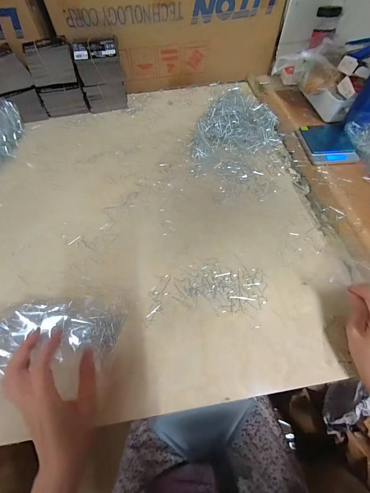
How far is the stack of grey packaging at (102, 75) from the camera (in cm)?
62.7
